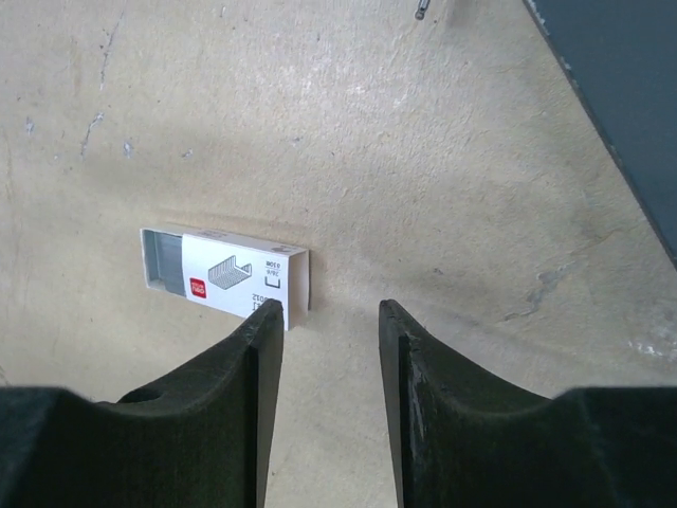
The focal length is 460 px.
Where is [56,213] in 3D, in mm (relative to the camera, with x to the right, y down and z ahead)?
(-155, -22, 250)

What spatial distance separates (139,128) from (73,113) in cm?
4.4

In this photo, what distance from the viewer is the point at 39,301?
11.10 inches

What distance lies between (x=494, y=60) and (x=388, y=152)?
4.3 cm

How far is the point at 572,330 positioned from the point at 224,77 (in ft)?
0.512

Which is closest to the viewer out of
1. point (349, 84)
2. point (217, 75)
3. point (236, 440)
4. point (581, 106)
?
point (236, 440)

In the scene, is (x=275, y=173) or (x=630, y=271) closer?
(x=630, y=271)

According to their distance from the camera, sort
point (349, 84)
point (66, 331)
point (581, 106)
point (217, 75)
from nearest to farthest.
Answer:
point (581, 106) < point (349, 84) < point (217, 75) < point (66, 331)

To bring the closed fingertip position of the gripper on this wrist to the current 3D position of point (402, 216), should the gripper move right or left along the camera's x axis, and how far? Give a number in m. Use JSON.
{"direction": "right", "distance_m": 0.025}

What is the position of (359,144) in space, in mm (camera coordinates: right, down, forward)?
(7, -39, 163)

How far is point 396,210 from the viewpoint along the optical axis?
164 mm

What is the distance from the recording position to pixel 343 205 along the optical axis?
0.567ft

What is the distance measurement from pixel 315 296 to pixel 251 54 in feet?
0.317

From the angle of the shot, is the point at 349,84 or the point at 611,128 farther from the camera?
the point at 349,84

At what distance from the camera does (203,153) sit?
0.194 m

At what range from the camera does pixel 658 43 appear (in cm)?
8.6

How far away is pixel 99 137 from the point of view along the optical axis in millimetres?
218

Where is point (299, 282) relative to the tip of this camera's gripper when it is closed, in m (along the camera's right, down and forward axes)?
(-0.013, -0.007, 0.032)

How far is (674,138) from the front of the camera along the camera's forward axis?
0.089 metres

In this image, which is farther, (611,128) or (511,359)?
(511,359)

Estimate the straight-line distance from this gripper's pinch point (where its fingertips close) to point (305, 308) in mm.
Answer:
43

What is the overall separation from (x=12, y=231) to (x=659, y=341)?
1.070 ft

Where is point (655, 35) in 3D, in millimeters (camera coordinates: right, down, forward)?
(59, -41, 86)

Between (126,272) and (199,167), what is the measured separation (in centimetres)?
8.0

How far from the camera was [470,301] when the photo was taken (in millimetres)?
162

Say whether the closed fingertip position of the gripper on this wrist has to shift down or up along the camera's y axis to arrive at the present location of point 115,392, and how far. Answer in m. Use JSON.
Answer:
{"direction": "down", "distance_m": 0.066}

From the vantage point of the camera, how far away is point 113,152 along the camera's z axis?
217 millimetres
